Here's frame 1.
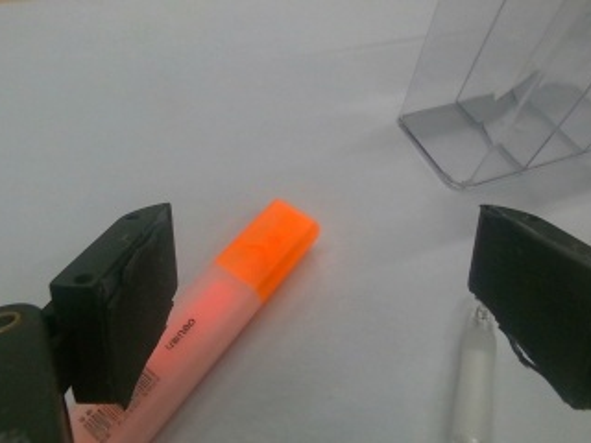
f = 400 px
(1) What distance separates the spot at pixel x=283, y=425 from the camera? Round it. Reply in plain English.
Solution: Somewhere near 0.13 m.
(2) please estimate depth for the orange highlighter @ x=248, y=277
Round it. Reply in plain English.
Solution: Depth: 0.15 m.
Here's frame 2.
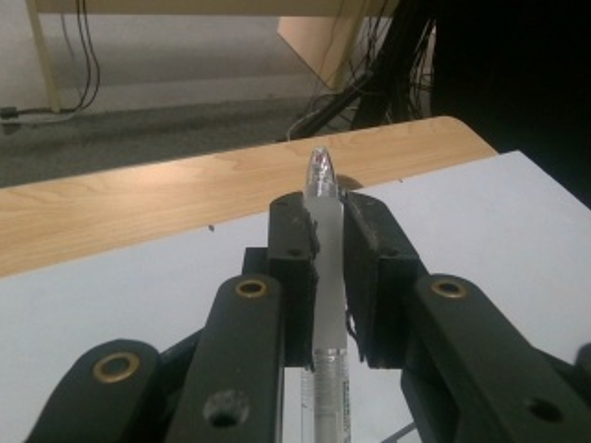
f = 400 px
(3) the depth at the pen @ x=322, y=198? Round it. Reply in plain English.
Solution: I'd estimate 0.10 m.
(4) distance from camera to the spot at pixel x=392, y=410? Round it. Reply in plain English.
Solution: Somewhere near 0.25 m.
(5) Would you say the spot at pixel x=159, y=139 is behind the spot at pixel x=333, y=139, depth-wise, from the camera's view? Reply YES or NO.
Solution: YES
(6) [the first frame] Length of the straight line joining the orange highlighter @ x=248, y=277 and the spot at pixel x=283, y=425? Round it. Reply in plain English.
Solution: About 0.05 m, straight-line.
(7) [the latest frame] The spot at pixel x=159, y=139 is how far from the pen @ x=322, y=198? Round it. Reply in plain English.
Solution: It comes to 1.39 m.
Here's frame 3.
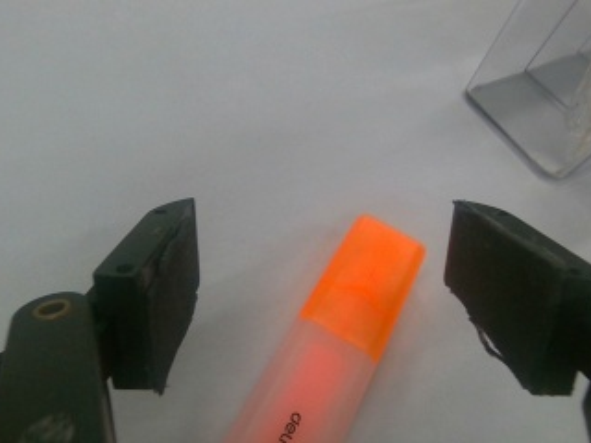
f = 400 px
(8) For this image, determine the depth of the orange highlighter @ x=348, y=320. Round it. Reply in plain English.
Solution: Around 0.11 m.
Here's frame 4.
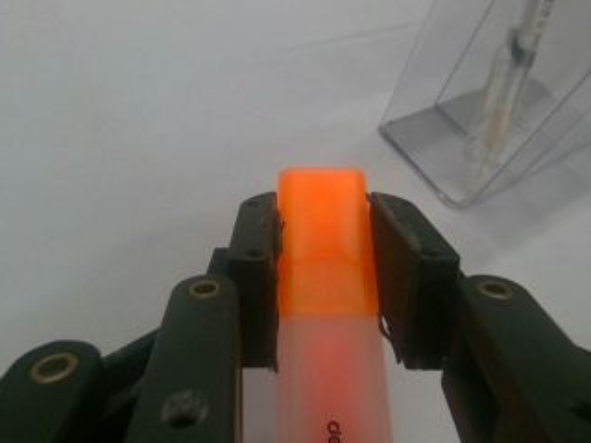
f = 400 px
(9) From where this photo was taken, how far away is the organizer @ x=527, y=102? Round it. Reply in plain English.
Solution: It's 0.14 m away.
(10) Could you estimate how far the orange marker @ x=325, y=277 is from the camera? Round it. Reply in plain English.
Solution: Roughly 0.09 m from the viewpoint.
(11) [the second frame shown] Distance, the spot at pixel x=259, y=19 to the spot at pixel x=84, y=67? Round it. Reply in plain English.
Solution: Somewhere around 1.05 m.
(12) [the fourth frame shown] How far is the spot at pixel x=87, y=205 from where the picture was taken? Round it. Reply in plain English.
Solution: 0.15 m or so.
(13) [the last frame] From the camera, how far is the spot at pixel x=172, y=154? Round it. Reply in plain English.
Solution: Somewhere near 0.17 m.
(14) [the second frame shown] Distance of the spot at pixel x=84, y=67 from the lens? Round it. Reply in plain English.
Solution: It's about 1.51 m away.
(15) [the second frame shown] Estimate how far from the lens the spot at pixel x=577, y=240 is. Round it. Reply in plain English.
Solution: The depth is 0.41 m.
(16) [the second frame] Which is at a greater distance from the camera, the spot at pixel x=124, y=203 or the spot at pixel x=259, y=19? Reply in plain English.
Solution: I'd go with the spot at pixel x=259, y=19.
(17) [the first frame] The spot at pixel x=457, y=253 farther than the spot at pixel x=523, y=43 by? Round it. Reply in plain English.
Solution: It's 0.03 m farther away.
